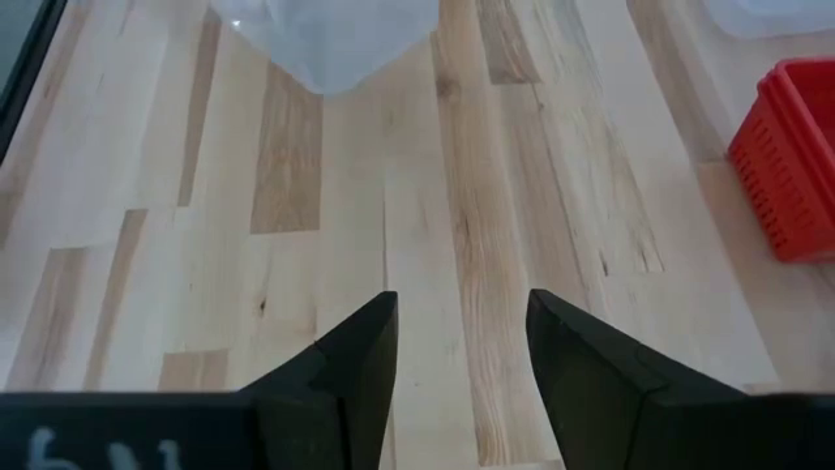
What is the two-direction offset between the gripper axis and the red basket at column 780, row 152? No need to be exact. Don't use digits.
Right by one hundred ninety-eight millimetres, then up by seventeen millimetres.
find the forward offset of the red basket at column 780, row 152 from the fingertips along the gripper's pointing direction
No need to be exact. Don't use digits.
One hundred fifty-four millimetres.
